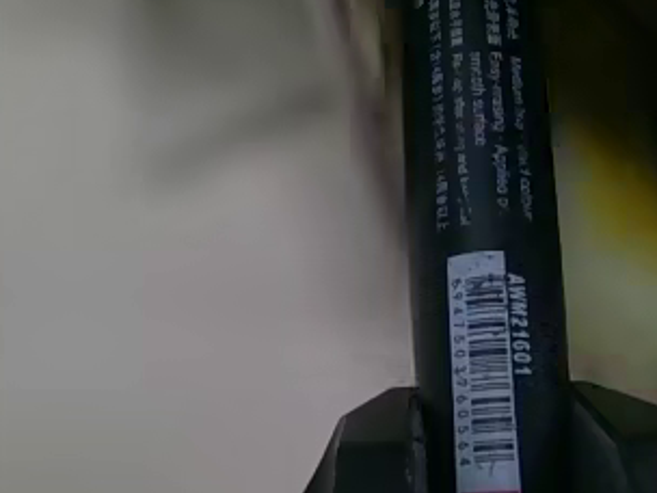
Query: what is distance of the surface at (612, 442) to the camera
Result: 7.6 centimetres
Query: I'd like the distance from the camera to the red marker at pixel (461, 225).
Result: 9.8 centimetres
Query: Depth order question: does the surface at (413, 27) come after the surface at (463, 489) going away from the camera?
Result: yep
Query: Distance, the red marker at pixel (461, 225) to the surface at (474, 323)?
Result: 1.2 centimetres
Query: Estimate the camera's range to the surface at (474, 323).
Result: 9.3 centimetres
